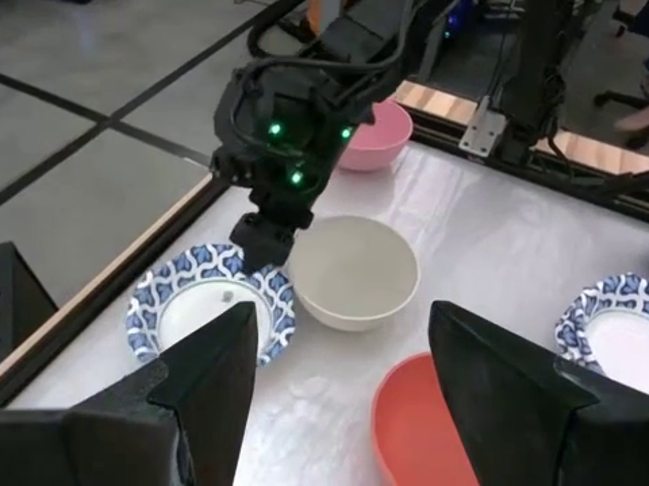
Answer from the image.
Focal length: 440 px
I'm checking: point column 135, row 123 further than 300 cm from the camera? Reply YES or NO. NO.
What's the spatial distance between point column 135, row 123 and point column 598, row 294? 226.0 cm.
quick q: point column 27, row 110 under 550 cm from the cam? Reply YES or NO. YES.
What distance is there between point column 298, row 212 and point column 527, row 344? 37.3 cm.
